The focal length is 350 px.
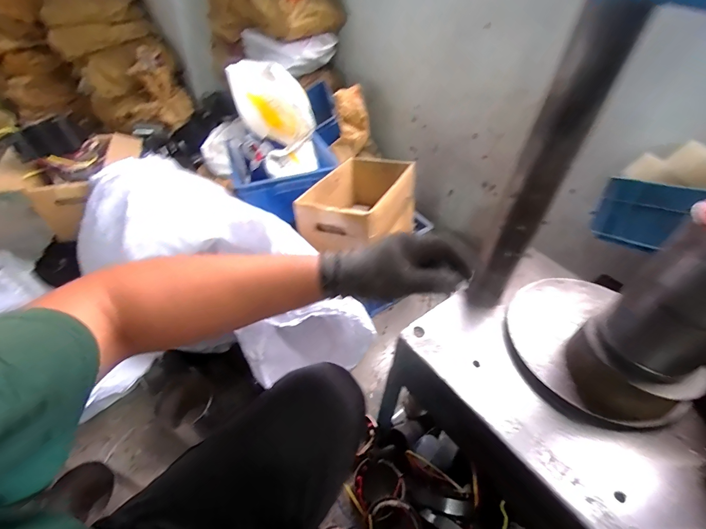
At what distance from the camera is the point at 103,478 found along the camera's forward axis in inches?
28.45

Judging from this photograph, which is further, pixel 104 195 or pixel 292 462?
pixel 104 195

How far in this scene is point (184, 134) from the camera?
1672 mm

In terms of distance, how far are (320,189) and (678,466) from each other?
2.597ft

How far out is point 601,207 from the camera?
2.336ft

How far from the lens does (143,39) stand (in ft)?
5.433

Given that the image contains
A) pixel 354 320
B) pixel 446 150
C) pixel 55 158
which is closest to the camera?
pixel 354 320

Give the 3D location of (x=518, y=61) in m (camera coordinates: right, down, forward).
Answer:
(0.475, -0.584, 1.006)

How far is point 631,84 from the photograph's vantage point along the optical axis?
2.754 ft

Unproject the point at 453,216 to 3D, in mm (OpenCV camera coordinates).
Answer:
(412, -195, 1436)

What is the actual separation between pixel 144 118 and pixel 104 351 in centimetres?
169.9

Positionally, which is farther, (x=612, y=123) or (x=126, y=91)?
(x=126, y=91)

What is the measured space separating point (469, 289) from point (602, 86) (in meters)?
0.369

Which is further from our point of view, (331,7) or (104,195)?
(331,7)

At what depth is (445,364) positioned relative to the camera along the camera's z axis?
555 millimetres

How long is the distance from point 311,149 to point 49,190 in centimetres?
74.9

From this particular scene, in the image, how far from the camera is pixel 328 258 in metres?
0.389

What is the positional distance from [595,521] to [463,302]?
1.121 feet

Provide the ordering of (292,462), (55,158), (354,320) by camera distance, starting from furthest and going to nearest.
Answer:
(55,158) > (354,320) > (292,462)

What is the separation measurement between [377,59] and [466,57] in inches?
16.23

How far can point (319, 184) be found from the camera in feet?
2.853

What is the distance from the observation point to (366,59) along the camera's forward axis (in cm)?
141.1

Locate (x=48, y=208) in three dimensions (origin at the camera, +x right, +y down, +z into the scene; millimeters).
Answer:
(-1262, -231, 1449)
